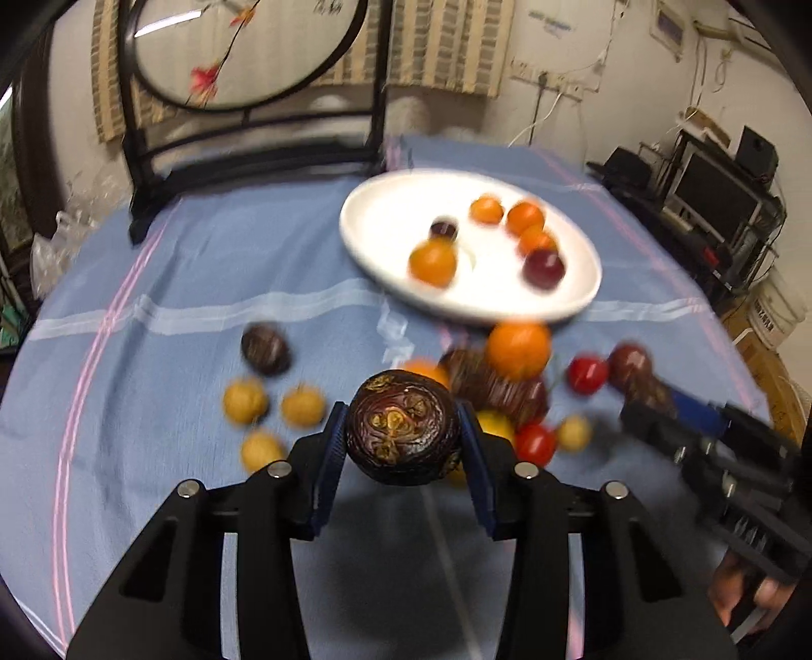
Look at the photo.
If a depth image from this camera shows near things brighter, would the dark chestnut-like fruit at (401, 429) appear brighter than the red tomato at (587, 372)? yes
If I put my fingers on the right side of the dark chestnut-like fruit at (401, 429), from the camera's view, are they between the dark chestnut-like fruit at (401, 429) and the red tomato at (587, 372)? yes
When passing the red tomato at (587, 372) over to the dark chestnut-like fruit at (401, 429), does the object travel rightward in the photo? no
